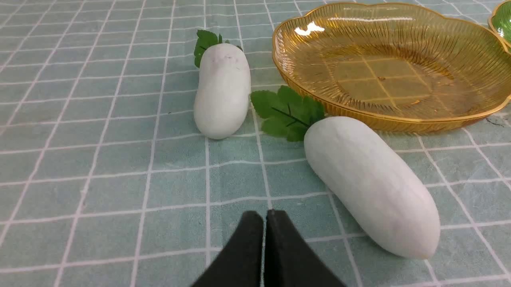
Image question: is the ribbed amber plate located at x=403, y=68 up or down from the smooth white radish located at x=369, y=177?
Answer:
Up
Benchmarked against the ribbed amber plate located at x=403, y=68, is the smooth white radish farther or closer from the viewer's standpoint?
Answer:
Closer
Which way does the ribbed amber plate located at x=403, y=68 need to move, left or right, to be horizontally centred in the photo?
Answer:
Left
